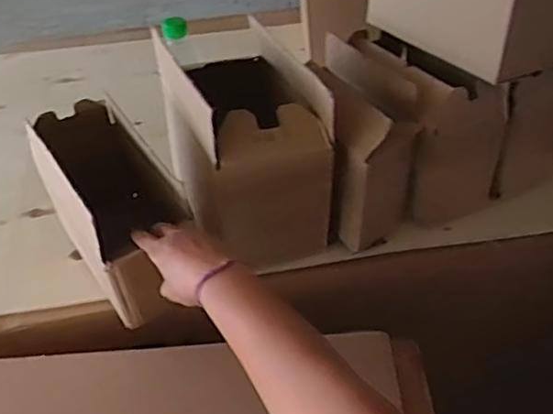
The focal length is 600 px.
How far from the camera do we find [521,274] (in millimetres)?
1005

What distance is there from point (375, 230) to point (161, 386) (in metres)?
0.31

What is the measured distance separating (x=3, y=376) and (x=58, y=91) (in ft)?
1.85

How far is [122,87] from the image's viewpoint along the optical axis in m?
1.04

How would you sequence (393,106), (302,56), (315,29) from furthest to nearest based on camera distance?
(302,56)
(315,29)
(393,106)

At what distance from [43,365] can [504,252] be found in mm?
666

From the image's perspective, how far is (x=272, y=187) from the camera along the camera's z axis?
26.72 inches

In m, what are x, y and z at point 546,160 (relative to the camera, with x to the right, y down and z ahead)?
(0.380, -0.065, 0.850)

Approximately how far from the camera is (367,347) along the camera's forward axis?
0.64 meters

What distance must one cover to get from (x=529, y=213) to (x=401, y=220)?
1.082ft

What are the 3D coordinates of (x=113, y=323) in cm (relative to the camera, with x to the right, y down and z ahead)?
(-19.4, 13.9, 71.9)

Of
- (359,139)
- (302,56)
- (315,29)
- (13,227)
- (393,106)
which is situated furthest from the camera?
(302,56)

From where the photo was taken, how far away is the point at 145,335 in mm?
703

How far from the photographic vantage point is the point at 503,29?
62.5cm

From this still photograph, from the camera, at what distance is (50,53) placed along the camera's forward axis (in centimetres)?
118.2

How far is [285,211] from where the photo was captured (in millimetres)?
692

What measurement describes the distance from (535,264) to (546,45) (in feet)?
1.14

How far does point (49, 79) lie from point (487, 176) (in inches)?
31.19

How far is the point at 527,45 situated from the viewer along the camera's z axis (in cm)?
85.2

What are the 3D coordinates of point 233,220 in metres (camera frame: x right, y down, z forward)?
(-0.051, 0.016, 0.707)

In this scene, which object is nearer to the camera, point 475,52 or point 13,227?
point 475,52

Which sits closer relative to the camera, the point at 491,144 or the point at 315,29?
the point at 491,144
